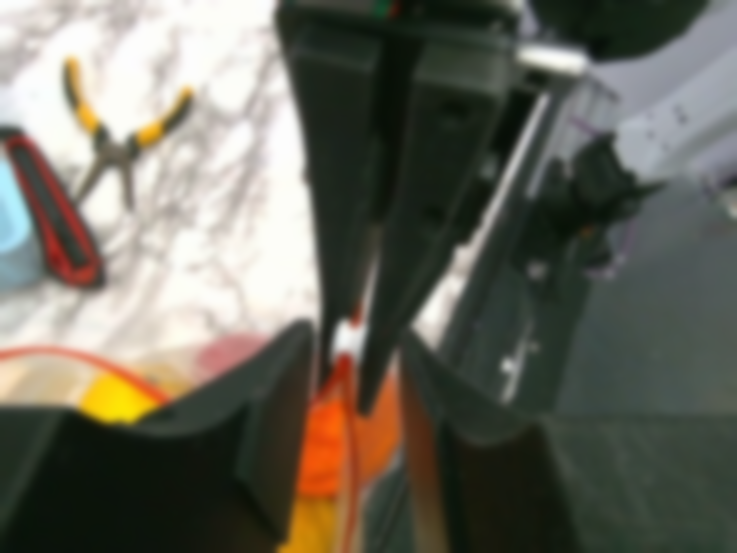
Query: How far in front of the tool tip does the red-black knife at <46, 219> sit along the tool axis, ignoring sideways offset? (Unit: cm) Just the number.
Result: 19
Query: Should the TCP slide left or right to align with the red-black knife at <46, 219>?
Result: left
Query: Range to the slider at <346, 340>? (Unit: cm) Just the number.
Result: 15
